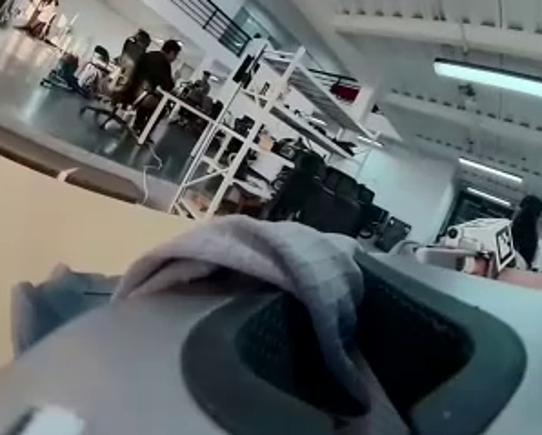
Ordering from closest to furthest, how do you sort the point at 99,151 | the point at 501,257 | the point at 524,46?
the point at 501,257 → the point at 524,46 → the point at 99,151

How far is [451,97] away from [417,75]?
636mm

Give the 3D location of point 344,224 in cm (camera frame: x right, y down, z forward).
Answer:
(50.8, 6.5, 193.6)

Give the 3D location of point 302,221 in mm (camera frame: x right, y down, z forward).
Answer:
(246, 33, 2225)

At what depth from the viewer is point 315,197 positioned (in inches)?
82.65

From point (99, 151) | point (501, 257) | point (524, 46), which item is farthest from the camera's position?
point (99, 151)

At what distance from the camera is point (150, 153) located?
3293mm

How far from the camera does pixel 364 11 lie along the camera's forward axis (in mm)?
2297

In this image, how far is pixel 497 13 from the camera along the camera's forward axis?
1.264 m

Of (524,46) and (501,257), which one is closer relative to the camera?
(501,257)

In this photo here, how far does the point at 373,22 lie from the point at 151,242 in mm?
2920

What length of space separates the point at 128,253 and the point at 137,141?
3347mm

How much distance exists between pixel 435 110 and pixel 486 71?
1971 mm

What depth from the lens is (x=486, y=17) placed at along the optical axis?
54.03 inches

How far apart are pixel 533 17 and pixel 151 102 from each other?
411.1cm

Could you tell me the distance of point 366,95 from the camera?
12.304ft

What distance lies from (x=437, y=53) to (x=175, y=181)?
321.2cm

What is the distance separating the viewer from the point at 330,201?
6.517 ft

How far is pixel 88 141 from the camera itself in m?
2.432

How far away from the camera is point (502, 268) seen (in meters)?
0.341

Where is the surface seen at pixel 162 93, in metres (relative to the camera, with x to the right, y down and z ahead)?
(-1.423, -1.450, 3.218)

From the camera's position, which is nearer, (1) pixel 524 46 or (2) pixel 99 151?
(1) pixel 524 46
